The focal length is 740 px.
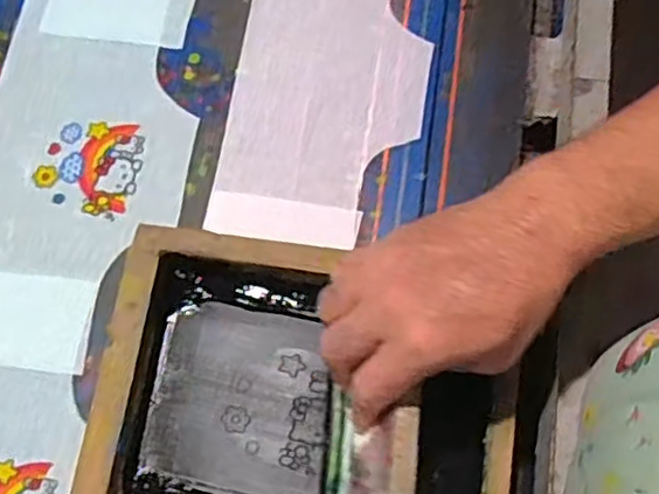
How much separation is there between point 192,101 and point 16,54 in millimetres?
152

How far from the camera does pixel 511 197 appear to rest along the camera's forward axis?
1.277ft

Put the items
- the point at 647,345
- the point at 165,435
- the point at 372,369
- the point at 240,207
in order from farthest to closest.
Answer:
the point at 240,207
the point at 165,435
the point at 647,345
the point at 372,369

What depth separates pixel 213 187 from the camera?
1.871 ft

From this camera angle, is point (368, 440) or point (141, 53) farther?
point (141, 53)

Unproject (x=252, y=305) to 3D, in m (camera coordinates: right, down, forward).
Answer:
(-0.055, 0.043, 0.530)

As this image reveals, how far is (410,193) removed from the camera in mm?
563

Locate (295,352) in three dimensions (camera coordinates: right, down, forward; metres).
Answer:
(-0.024, 0.075, 0.521)

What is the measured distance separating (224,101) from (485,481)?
35.0cm

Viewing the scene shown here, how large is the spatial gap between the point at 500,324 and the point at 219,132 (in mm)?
303

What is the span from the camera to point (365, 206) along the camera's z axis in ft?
1.830

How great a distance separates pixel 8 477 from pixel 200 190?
243 mm

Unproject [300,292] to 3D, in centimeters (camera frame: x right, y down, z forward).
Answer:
(-2.0, 3.3, 53.1)

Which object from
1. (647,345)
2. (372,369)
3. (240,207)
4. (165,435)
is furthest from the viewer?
(240,207)

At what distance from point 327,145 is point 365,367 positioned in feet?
0.766

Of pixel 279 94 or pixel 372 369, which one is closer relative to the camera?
pixel 372 369

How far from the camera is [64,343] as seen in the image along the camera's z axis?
0.527 m

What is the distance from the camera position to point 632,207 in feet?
1.237

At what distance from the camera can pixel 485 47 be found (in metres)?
0.618

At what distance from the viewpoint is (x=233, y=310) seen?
529 millimetres

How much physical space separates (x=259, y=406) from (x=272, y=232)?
0.438 ft

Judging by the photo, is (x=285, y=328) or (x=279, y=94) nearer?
(x=285, y=328)

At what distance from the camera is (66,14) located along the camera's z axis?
24.89 inches
